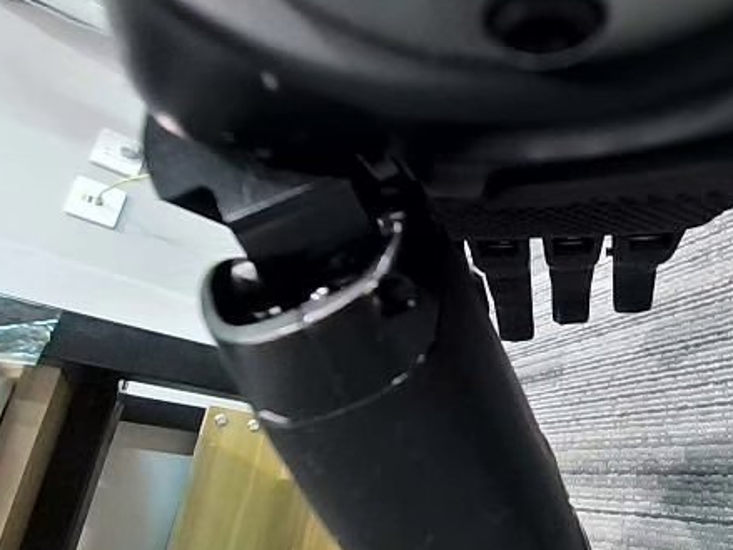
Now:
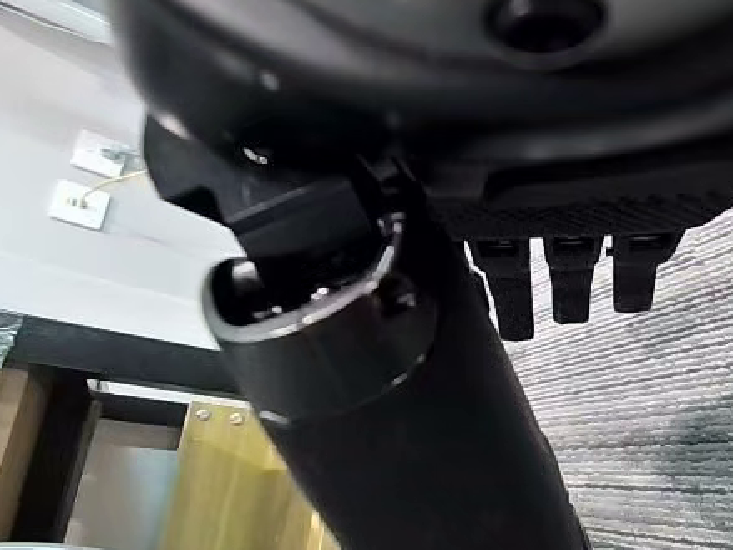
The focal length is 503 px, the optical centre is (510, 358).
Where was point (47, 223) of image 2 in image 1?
[62, 219]
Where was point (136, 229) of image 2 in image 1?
[149, 228]
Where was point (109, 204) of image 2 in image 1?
[125, 202]
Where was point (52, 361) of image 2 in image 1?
[86, 360]
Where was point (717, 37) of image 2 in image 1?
on the gripper
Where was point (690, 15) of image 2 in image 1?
on the gripper
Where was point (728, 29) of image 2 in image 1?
on the gripper
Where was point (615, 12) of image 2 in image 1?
on the gripper
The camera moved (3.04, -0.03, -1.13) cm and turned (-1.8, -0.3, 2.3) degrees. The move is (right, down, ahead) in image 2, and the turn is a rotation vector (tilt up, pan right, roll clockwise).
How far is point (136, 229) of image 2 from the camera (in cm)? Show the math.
Match in image 1: (149, 228)
Lens distortion: small
With the camera's turn undone = (149, 228) rotated by (1.8, 0.3, -2.3) degrees = (145, 226)
Parallax in x = 145 - 136 = 9 px, too small to triangulate
Depth: about 101.9 cm
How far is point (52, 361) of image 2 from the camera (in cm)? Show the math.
Match in image 1: (86, 360)
Lens distortion: small
With the camera's turn undone = (86, 360) rotated by (1.8, 0.3, -2.3) degrees = (91, 361)
Parallax in x = 91 - 52 = 39 px
Pixels from centre = 91 - 510 = -419 px
Depth = (focal length * move right - pixels from centre * move ahead) / parallax = (503 * 3.04 - (-419) * (-1.13)) / 39 = (1529.12 - 473.47) / 39 = 1055.65 / 39 = 27.1 cm
